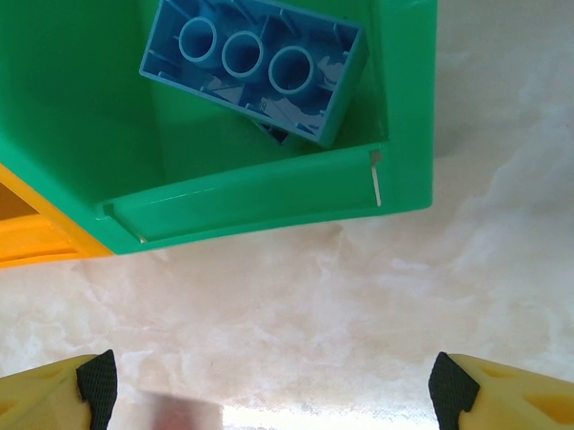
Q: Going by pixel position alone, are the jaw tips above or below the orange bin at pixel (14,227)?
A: below
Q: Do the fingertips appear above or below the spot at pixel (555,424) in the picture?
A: above
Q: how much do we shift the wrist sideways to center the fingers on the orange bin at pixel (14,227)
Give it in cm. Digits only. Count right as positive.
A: -11
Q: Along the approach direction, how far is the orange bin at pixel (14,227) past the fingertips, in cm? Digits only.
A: 7
